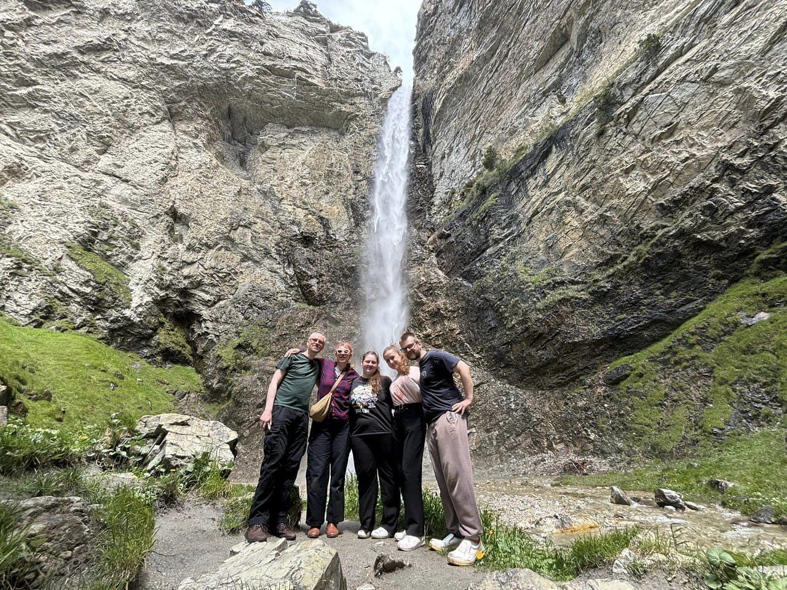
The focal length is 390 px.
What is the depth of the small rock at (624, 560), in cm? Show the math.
Opposite edges: (629, 548), (615, 574)
Actual size ~ 22.9 cm
Size in pixels = sqrt((629 - 615)**2 + (574 - 548)**2) = 30 px
Distance from the camera = focal length * actual size / size in pixels = 390 * 22.9 / 30 = 297.7 cm
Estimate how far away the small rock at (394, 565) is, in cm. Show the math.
Opposite edges: (373, 575), (410, 563)
Actual size ~ 35.4 cm
Size in pixels = sqrt((410 - 373)**2 + (575 - 563)**2) = 39 px
Distance from the camera = focal length * actual size / size in pixels = 390 * 35.4 / 39 = 354.0 cm
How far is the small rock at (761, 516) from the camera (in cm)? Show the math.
Opposite edges: (749, 517), (775, 517)
Actual size ~ 35.6 cm
Size in pixels = 775 - 749 = 26 px
Distance from the camera = focal length * actual size / size in pixels = 390 * 35.6 / 26 = 534.0 cm
